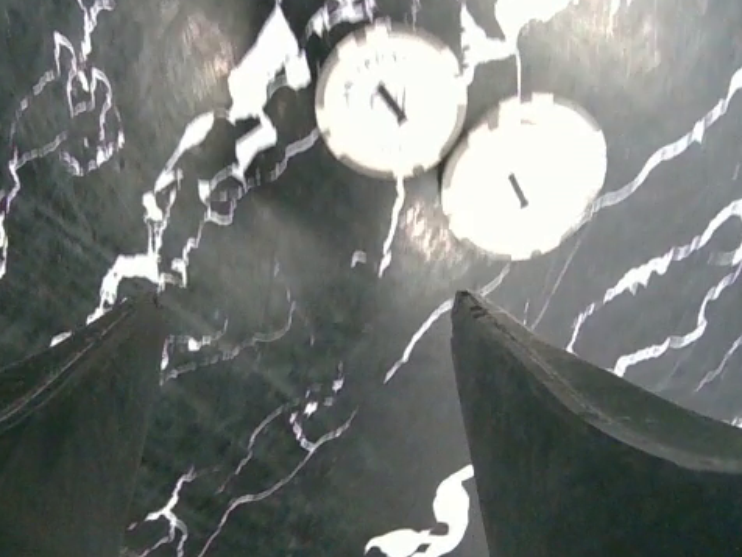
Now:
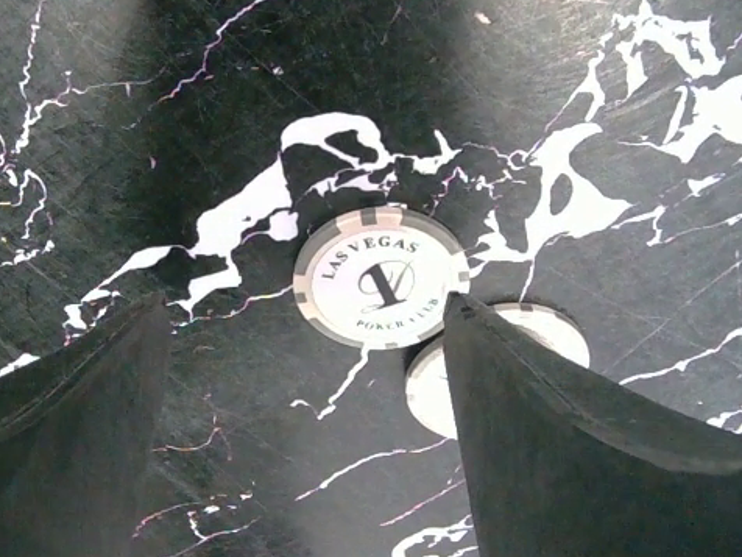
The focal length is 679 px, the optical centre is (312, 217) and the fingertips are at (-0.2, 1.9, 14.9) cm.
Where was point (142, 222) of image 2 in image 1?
[187, 97]
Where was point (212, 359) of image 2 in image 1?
[271, 227]
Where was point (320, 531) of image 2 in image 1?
[417, 417]
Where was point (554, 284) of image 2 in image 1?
[543, 70]
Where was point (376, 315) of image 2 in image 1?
[395, 137]
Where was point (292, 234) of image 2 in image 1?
[306, 79]
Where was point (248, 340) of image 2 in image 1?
[297, 198]
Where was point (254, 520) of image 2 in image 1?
[352, 415]
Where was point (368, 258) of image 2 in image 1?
[371, 79]
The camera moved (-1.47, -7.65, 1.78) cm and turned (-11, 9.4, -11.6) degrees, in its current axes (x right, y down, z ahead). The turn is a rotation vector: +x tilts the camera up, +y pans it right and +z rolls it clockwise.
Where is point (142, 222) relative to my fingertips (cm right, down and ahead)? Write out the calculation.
Same point in image 1: (187, 97)
Lens distortion: small
Without the rotation = (187, 97) rotated by (11, -9.4, 11.6) degrees = (100, -90)
Disparity in y = -90 - 222 = -312 px
Pixels from centre = -90 - 217 = -307 px
Depth = (focal length * move down - pixels from centre * move ahead) / disparity = (679 * (-7.65) - (-307) * 1.78) / (-312) = (-5194.35 - (-546.46)) / (-312) = -4647.89 / (-312) = 14.9 cm
Right of the camera = (x - centre x) * depth / focal length = (142 - 312) * 14.9 / 679 = -3.7 cm
Down from the camera = (y - centre y) * depth / focal length = (222 - 217) * 14.9 / 679 = 0.1 cm
From the fingertips = (right, down, depth) - fingertips = (-3.7, 0.1, 14.9) - (-0.2, 1.9, 14.9) = (-3.5, -1.8, 0.0) cm
Between the fingers? maybe
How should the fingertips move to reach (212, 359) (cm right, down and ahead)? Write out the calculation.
Same point in image 1: (271, 227)
Lens distortion: small
Without the rotation = (271, 227) rotated by (11, -9.4, 11.6) degrees = (168, 74)
Disparity in y = 74 - 359 = -285 px
Pixels from centre = 74 - 217 = -143 px
Depth = (focal length * move down - pixels from centre * move ahead) / disparity = (679 * (-7.65) - (-143) * 1.78) / (-285) = (-5194.35 - (-254.54)) / (-285) = -4939.81 / (-285) = 17.3 cm
Right of the camera = (x - centre x) * depth / focal length = (212 - 312) * 17.3 / 679 = -2.5 cm
Down from the camera = (y - centre y) * depth / focal length = (359 - 217) * 17.3 / 679 = 3.6 cm
From the fingertips = (right, down, depth) - fingertips = (-2.5, 3.6, 17.3) - (-0.2, 1.9, 14.9) = (-2.3, 1.7, 2.4) cm
Between the fingers? no
